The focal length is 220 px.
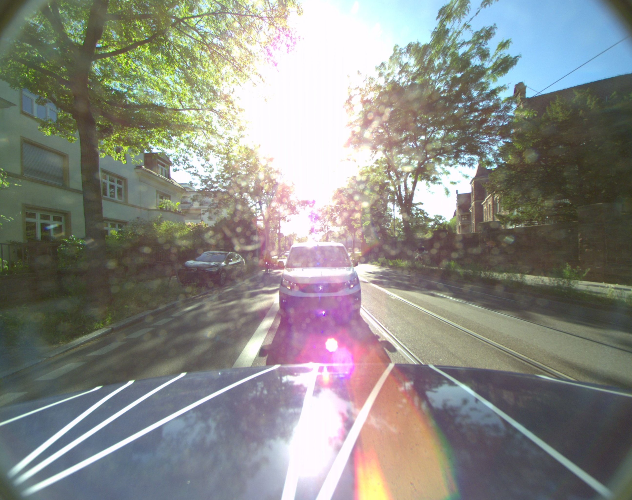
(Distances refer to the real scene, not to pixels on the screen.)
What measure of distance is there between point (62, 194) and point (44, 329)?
41.1 feet

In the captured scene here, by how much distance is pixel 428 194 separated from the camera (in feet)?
60.6

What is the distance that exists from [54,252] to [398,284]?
13.0 meters

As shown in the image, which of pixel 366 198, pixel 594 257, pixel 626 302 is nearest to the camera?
pixel 626 302

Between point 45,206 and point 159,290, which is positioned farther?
point 45,206

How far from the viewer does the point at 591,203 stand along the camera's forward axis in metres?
11.7

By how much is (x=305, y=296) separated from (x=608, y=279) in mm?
10828

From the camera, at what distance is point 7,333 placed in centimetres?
388

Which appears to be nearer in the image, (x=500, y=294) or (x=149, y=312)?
(x=149, y=312)

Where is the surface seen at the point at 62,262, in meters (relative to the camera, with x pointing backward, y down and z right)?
(-7.71, 0.36, -8.85)

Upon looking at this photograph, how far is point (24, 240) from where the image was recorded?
10.4 meters

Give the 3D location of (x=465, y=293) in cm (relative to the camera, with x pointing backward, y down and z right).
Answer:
(-834, 153, 555)

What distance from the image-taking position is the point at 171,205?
1976cm

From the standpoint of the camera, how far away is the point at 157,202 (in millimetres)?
20027

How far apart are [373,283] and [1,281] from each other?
12.2 m

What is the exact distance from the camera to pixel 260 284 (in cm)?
1126

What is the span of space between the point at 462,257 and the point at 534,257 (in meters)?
4.70

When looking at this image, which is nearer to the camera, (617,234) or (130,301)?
(130,301)

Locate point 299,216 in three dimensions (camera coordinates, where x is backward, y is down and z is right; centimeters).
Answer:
(-3854, -620, -303)

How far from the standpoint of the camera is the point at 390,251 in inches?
1083

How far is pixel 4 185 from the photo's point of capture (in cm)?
876

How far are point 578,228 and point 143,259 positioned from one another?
65.2ft

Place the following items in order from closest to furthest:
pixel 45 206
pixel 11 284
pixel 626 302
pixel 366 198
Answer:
1. pixel 626 302
2. pixel 11 284
3. pixel 45 206
4. pixel 366 198
